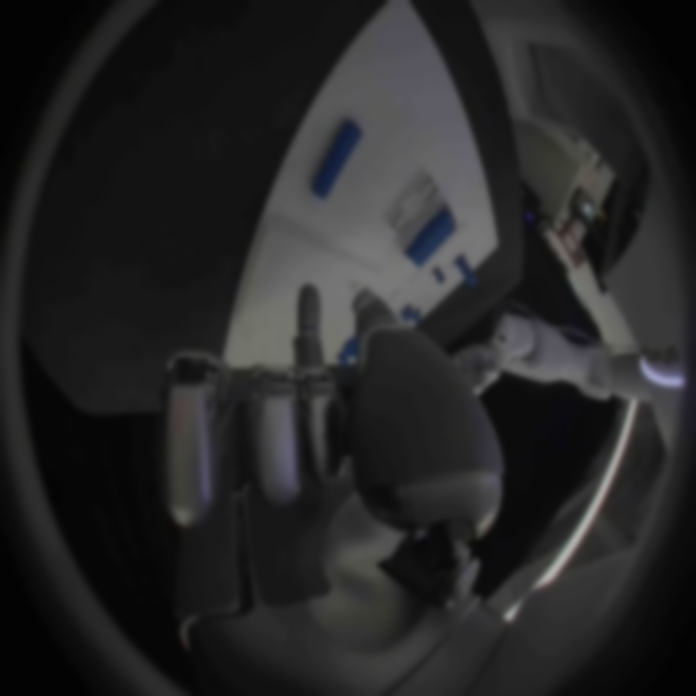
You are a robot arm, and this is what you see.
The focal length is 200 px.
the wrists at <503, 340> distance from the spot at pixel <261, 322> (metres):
0.505
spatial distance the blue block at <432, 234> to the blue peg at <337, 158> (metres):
0.123
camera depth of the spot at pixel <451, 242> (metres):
0.239
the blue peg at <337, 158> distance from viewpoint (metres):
0.115
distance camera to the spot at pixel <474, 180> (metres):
0.173
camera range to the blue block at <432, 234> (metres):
0.185
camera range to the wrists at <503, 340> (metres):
0.374
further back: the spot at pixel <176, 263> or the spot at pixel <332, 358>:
spot at pixel <332, 358>
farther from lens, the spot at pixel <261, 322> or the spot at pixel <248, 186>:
spot at pixel <261, 322>
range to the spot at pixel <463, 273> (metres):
0.269
